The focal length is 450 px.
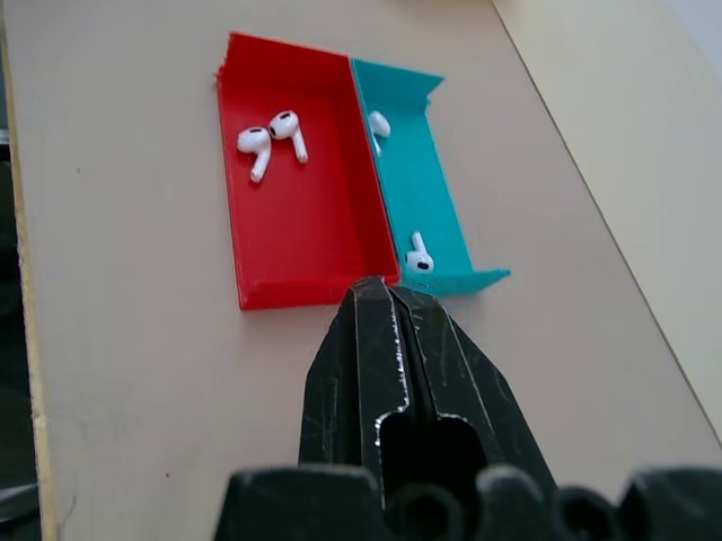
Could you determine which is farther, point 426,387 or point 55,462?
point 55,462

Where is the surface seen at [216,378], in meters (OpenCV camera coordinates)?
(-0.062, 0.049, 0.199)

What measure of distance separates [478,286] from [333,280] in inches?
3.90

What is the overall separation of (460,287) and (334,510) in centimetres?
22.4

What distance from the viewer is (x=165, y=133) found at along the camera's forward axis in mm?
243

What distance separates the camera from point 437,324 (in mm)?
73

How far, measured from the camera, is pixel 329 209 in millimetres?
263

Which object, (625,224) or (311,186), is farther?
(625,224)

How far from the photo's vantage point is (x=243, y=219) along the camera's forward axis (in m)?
0.236

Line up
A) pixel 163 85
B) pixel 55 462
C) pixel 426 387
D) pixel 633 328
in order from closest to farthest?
pixel 426 387, pixel 55 462, pixel 163 85, pixel 633 328

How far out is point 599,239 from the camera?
363mm

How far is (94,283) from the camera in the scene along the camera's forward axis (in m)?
0.196

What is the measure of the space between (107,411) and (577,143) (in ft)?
1.390

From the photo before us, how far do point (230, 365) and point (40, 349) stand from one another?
76 millimetres

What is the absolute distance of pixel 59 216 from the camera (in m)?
0.202

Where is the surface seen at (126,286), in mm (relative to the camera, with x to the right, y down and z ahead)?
(-104, 8, 201)

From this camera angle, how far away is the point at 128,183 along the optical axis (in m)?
0.222

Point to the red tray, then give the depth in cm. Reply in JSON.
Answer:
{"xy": [296, 221], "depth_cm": 24.9}
